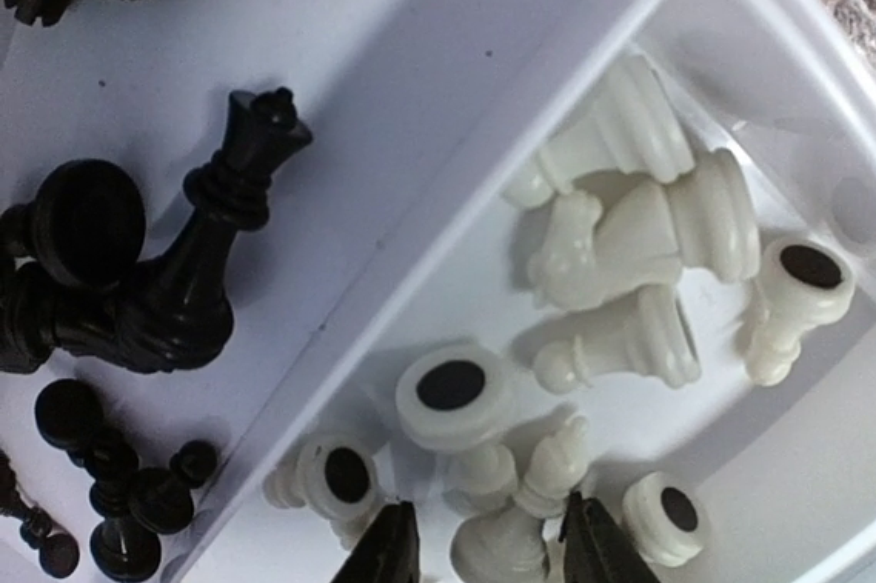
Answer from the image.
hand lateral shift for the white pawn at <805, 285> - 0.043 m right.
